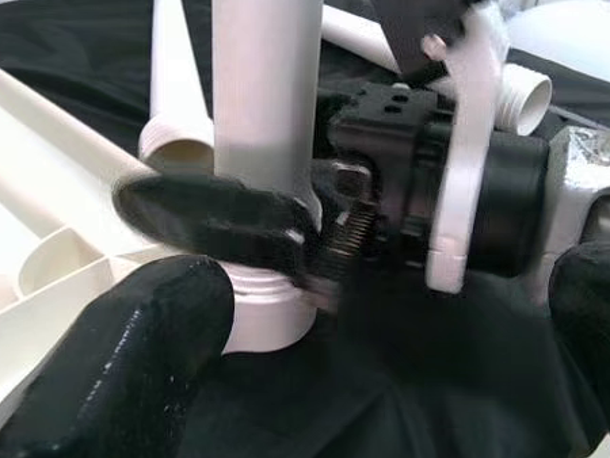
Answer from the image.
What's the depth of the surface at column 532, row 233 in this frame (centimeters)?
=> ~15.5 cm
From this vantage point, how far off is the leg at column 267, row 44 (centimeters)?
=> ~15.2 cm
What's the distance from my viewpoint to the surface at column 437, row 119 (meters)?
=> ~0.164 m
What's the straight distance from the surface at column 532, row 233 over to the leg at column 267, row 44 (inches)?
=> ~3.6 in
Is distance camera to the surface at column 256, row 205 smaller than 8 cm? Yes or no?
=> No
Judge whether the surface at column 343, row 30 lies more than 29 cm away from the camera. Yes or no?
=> Yes
